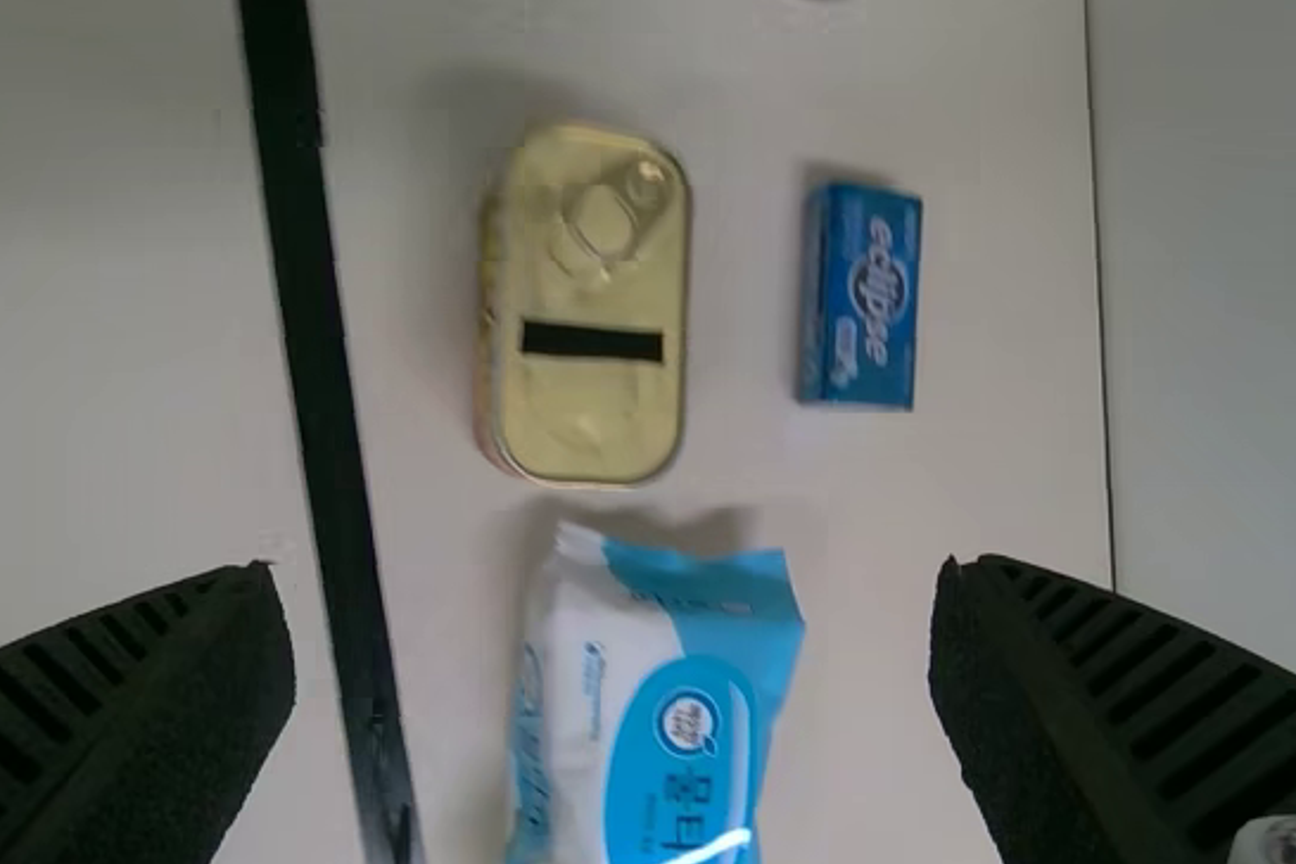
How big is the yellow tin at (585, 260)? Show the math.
Actual size ≈ 10.3 cm
Edge pixels: (575, 486), (591, 130)
Apparent size = √((591 - 575)² + (486 - 130)²) = 356 px
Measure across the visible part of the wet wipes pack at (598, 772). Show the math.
Actual size ≈ 7.9 cm
Edge pixels: (510, 761), (757, 792)
Apparent size = √((757 - 510)² + (792 - 761)²) = 249 px
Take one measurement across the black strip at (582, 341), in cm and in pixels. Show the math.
Actual size ≈ 4.2 cm
Edge pixels: (524, 337), (661, 348)
Apparent size = √((661 - 524)² + (348 - 337)²) = 137 px
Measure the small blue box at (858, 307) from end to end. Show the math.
Actual size ≈ 7.2 cm
Edge pixels: (854, 402), (865, 186)
Apparent size = √((865 - 854)² + (402 - 186)²) = 216 px
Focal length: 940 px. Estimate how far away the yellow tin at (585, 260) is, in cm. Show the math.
Depth = focal length · actual size / apparent size = 940 · 10.3 / 356 = 27.2 cm
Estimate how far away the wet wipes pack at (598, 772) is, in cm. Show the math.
Depth = focal length · actual size / apparent size = 940 · 7.9 / 249 = 29.8 cm
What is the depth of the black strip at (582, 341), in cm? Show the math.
Depth = focal length · actual size / apparent size = 940 · 4.2 / 137 = 28.8 cm
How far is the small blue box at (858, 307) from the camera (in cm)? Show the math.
Depth = focal length · actual size / apparent size = 940 · 7.2 / 216 = 31.3 cm
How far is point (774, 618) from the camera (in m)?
0.30
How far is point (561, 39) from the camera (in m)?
0.30
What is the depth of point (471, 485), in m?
0.30
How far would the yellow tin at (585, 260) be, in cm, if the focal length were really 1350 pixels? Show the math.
Depth = focal length · actual size / apparent size = 1350 · 10.3 / 356 = 39.1 cm
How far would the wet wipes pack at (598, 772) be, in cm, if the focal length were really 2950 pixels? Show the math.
Depth = focal length · actual size / apparent size = 2950 · 7.9 / 249 = 93.6 cm
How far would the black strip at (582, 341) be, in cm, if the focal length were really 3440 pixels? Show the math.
Depth = focal length · actual size / apparent size = 3440 · 4.2 / 137 = 105.5 cm
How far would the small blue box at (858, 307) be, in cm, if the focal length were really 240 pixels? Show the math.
Depth = focal length · actual size / apparent size = 240 · 7.2 / 216 = 8.0 cm
